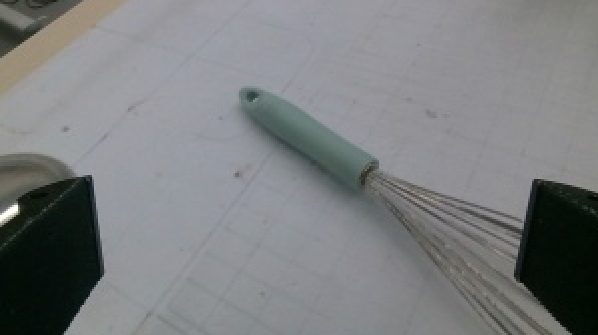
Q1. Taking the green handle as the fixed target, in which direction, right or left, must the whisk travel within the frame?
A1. left

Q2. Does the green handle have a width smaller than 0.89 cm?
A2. Nope.

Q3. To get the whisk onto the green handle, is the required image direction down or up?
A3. up

